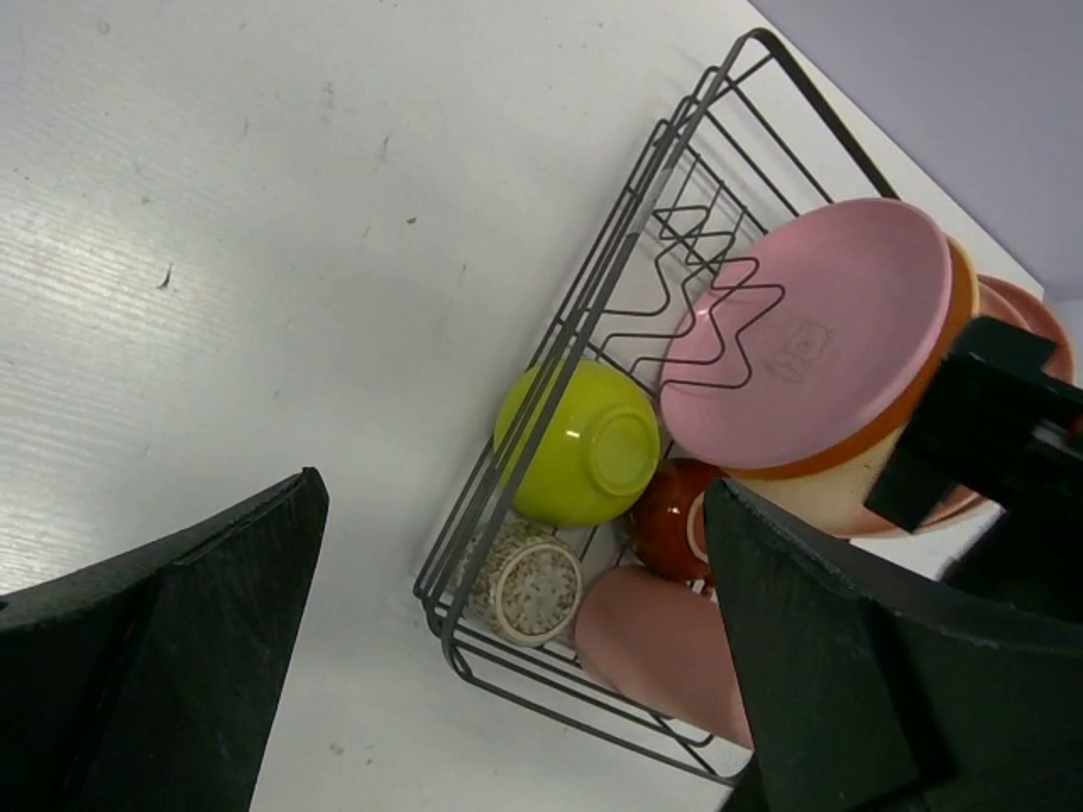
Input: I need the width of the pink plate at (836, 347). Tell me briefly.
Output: Close to 198 millimetres.
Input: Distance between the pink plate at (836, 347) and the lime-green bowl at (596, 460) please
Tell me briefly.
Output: I'd say 172 millimetres.
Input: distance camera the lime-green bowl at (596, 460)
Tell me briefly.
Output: Close to 378 millimetres.
